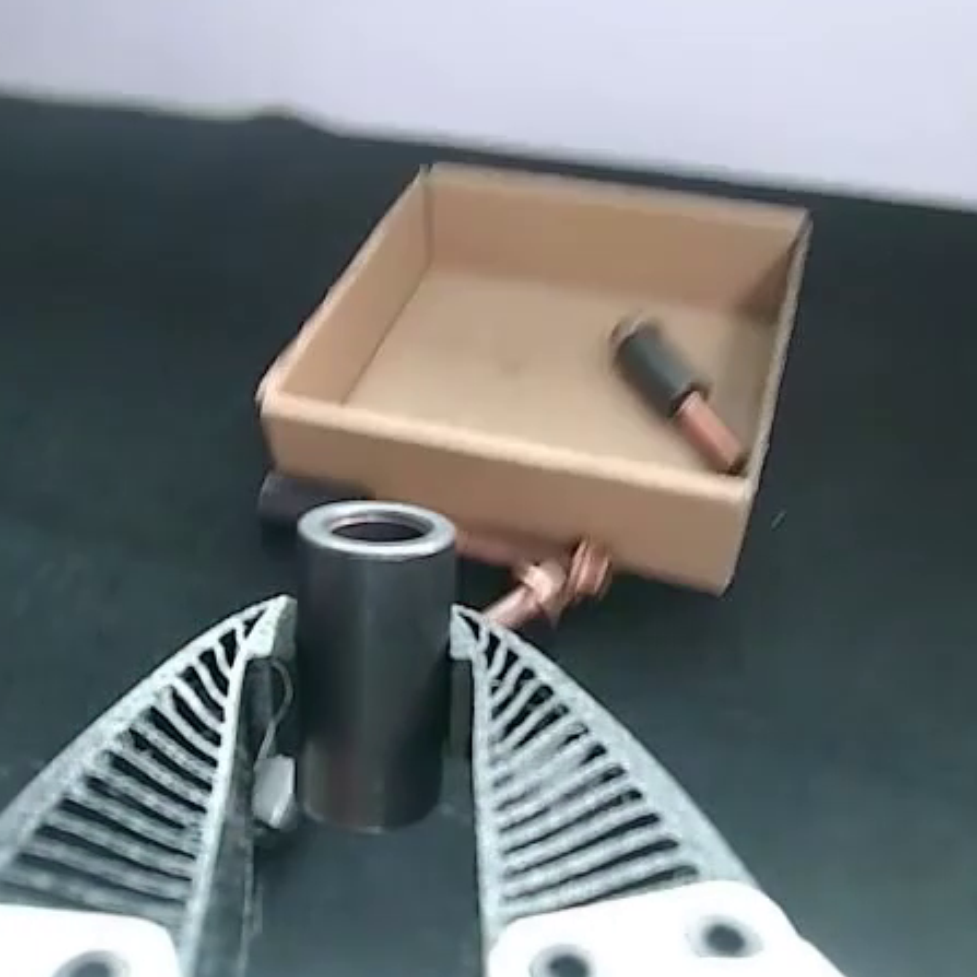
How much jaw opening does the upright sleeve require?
1.8 centimeters.
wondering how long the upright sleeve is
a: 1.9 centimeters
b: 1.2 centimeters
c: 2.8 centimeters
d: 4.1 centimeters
d: 4.1 centimeters
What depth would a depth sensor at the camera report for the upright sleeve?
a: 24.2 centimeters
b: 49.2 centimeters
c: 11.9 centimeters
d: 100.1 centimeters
c: 11.9 centimeters
